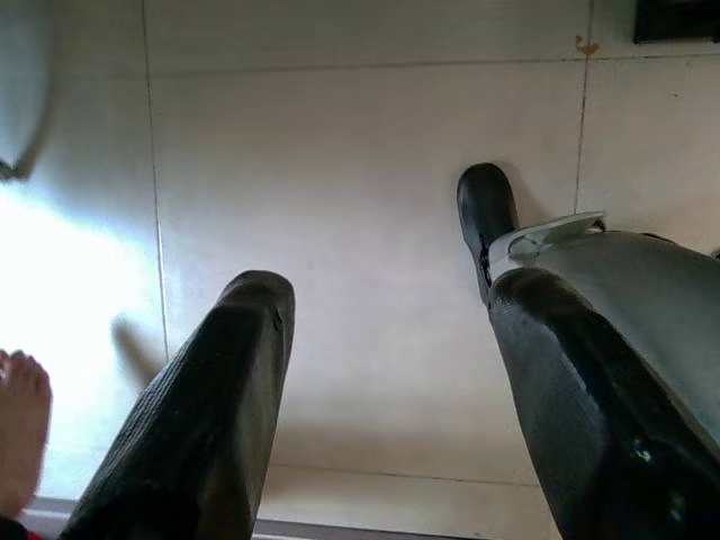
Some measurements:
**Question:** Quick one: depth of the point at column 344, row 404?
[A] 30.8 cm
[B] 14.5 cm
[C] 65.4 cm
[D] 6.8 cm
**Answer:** [C] 65.4 cm

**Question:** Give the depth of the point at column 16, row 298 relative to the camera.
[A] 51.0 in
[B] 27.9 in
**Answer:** [B] 27.9 in

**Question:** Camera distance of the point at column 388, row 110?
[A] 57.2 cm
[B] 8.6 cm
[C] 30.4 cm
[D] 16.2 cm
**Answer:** [A] 57.2 cm

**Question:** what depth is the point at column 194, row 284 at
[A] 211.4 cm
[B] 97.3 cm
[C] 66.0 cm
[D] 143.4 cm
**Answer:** [C] 66.0 cm

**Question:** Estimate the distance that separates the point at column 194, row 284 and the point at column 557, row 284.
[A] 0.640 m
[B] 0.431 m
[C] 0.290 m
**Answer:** [A] 0.640 m

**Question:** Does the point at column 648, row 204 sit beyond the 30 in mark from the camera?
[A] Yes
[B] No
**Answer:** [B] No

